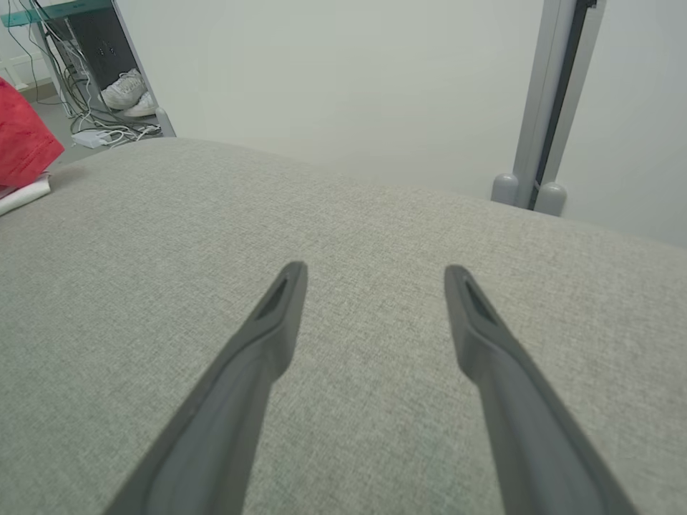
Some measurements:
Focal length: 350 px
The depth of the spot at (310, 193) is 0.314 meters.
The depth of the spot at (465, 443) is 0.129 meters.
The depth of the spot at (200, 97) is 0.907 meters.
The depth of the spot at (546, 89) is 0.440 meters.
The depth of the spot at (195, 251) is 0.251 meters.
